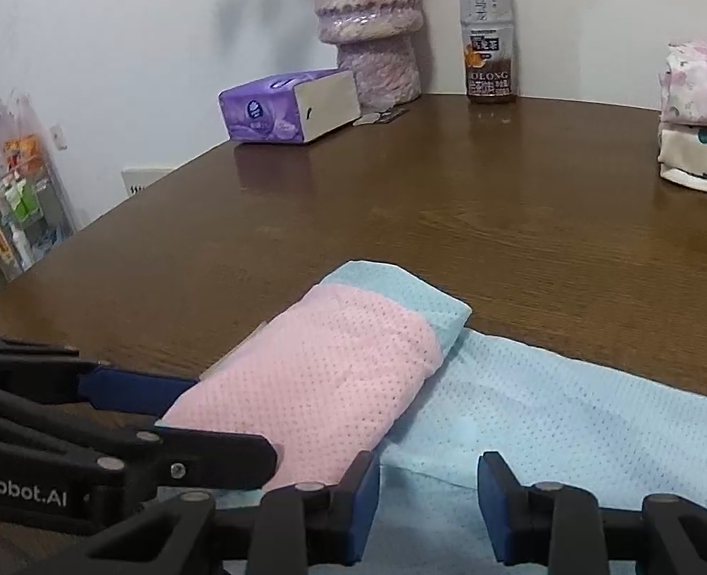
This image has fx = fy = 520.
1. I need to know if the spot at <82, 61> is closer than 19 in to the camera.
No.
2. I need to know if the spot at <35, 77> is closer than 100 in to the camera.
Yes.
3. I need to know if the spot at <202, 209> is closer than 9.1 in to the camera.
No.
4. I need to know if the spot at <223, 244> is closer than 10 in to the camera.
No.
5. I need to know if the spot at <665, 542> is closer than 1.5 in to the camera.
No.
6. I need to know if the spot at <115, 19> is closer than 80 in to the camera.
Yes.
